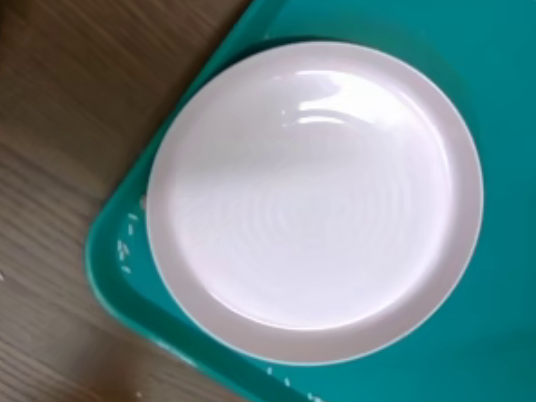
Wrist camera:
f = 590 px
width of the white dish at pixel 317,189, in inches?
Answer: 7.5 inches wide.
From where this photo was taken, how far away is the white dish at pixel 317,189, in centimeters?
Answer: About 33.6 centimeters.
